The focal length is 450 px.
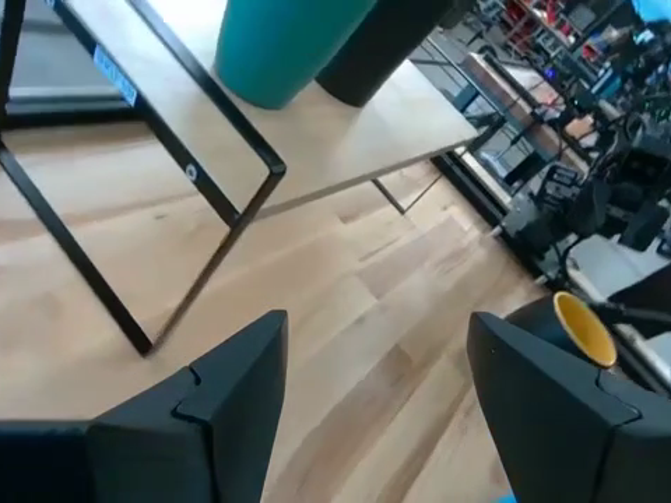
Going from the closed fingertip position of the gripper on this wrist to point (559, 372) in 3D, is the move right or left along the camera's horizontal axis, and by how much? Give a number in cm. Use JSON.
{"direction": "right", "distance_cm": 2.4}

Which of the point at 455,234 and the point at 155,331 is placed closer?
the point at 155,331

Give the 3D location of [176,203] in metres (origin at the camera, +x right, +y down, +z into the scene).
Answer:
(-0.140, -0.043, 0.404)

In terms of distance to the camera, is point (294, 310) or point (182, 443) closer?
point (182, 443)

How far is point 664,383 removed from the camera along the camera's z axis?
71.8 centimetres

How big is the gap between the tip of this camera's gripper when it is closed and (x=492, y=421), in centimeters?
3.0

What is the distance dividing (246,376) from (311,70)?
0.772 ft

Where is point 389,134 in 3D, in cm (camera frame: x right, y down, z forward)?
(4.5, -9.8, 38.0)

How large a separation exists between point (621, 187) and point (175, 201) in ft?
1.644

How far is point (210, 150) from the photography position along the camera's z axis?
23.2cm

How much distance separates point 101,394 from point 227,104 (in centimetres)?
18.9

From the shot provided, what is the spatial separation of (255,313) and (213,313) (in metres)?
0.037

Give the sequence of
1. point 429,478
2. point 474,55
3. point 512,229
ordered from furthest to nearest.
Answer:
1. point 474,55
2. point 512,229
3. point 429,478

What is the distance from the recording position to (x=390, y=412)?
393 mm

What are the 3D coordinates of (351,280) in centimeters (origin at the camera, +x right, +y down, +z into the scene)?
(1.7, 3.0, 47.2)

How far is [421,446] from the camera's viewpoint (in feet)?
1.276

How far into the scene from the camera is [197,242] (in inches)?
15.33

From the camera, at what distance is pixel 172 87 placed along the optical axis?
242 millimetres

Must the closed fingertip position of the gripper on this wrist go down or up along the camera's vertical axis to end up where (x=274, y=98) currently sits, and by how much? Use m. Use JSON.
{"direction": "up", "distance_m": 0.116}

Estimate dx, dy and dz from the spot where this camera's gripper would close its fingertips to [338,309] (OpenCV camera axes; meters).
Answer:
(-0.009, 0.036, 0.326)

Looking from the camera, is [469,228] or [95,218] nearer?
[95,218]

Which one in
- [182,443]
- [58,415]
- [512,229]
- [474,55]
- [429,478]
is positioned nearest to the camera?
[182,443]

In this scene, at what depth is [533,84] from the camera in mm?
2008

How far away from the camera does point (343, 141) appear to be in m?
0.324

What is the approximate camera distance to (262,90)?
0.908 ft

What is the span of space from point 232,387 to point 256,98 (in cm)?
24.6

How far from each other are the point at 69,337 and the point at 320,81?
256mm
